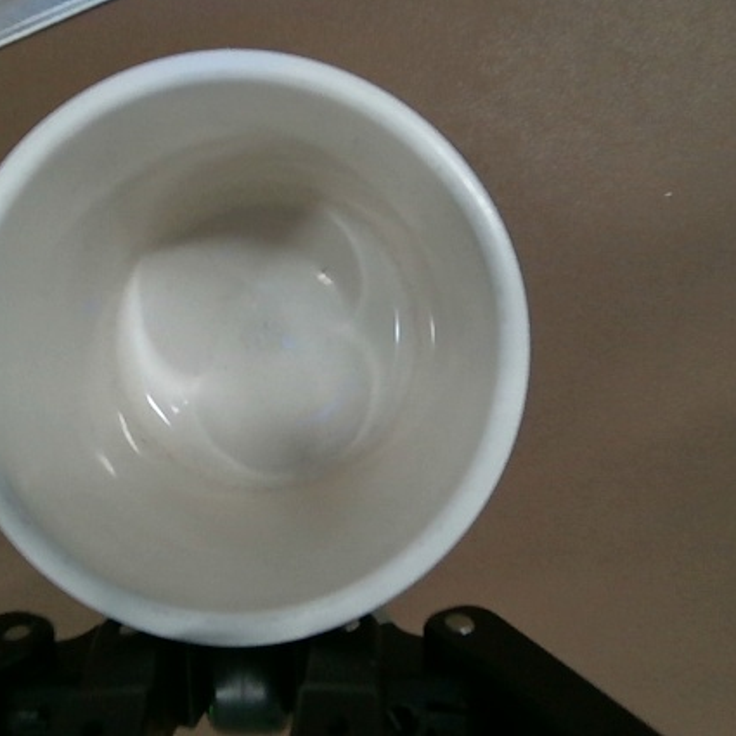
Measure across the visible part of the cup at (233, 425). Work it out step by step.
Real size: about 9.2 cm
Edges: (233, 51), (233, 645)
Apparent size = 645 - 51 = 594 px
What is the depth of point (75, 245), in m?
0.134
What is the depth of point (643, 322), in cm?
19.1
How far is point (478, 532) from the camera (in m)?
0.196
